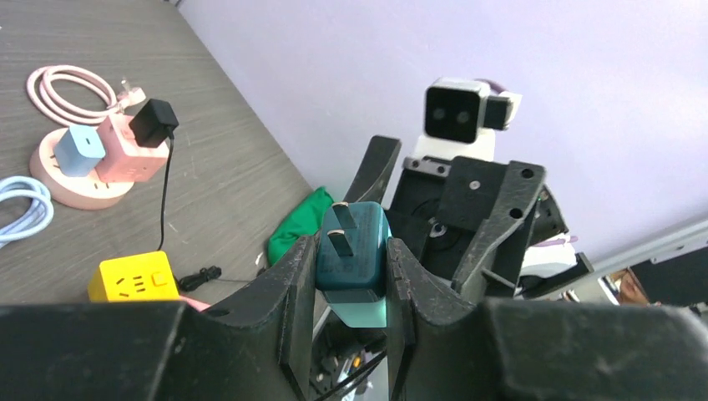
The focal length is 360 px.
### The surface at column 490, row 32: less than 300 millimetres from camera?
No.

### The surface at column 290, row 344: less than 200 millimetres from camera?
Yes.

### The surface at column 98, row 84: less than 300 millimetres from camera?
No.

### The surface at column 123, row 286: less than 200 millimetres from camera?
No.

